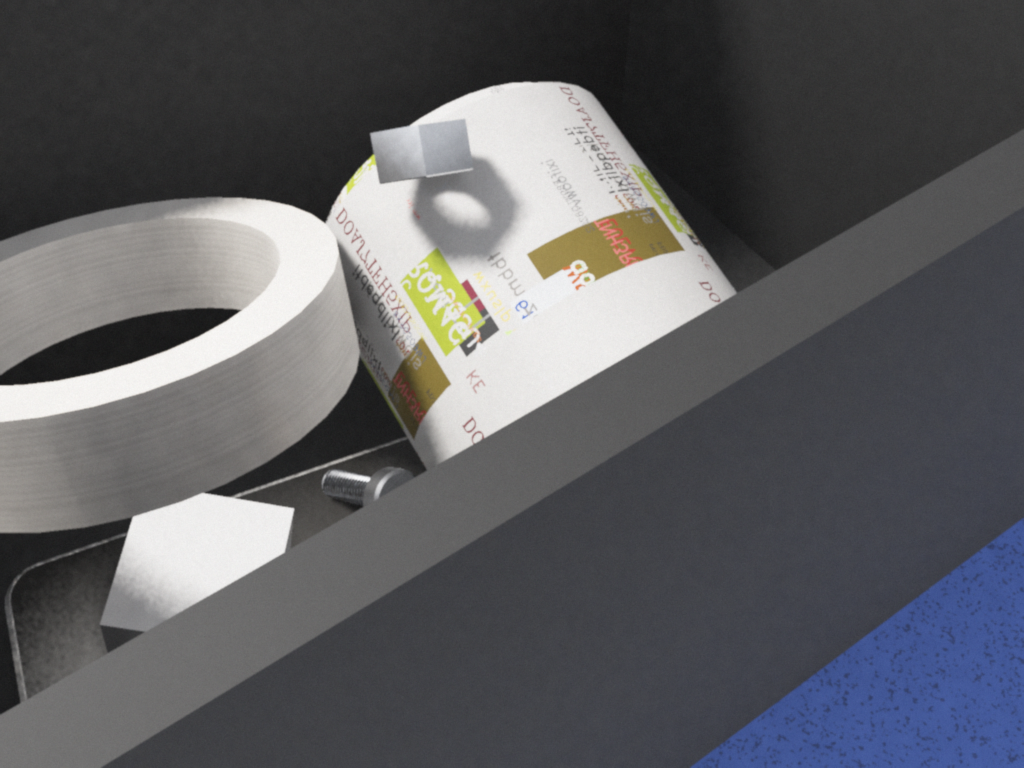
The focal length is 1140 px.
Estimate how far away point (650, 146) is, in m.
0.40
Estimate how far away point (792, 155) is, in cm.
33.6
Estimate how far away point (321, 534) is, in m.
0.12
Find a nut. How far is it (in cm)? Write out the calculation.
Location: (422, 151)
Edge pixels: (375, 158), (469, 143)
Apparent span = √((469 − 375)² + (158 − 143)²) = 95 px
Real span ≈ 1.9 cm
Depth = focal length × real span / apparent span = 1140 × 1.9 / 95 = 22.8 cm
